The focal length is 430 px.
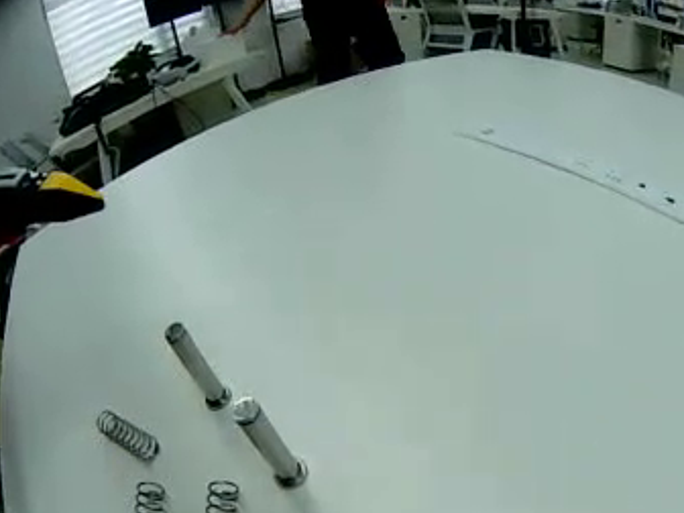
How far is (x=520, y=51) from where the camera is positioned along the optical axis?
3.342m

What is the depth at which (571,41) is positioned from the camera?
17.144 feet

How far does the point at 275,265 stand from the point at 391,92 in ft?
1.676

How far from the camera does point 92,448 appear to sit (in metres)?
0.228

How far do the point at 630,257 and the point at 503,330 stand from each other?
13.2 cm

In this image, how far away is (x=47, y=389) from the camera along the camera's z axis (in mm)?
287

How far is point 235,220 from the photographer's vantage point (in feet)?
1.386

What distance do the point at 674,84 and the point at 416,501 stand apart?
2.775m

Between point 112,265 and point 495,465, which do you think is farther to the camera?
point 112,265

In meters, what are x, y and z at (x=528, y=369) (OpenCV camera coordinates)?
(0.100, 0.059, 0.209)

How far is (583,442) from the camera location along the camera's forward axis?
0.166 m

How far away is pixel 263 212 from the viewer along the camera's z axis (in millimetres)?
422

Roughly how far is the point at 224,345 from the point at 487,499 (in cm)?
19.2

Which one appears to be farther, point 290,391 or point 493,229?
point 493,229

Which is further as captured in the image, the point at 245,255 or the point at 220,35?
the point at 220,35

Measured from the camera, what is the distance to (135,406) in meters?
0.250

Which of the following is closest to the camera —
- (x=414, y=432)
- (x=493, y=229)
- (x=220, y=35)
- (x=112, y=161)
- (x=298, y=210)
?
(x=414, y=432)

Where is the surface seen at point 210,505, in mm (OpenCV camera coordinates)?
(-70, 117, 179)

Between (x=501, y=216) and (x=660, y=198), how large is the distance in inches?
6.94

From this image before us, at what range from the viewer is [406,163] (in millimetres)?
453

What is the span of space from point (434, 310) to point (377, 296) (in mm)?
41

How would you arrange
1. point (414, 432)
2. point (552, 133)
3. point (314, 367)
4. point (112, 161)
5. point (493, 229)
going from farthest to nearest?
point (112, 161)
point (552, 133)
point (493, 229)
point (314, 367)
point (414, 432)

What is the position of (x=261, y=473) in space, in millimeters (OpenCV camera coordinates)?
(-44, 105, 192)
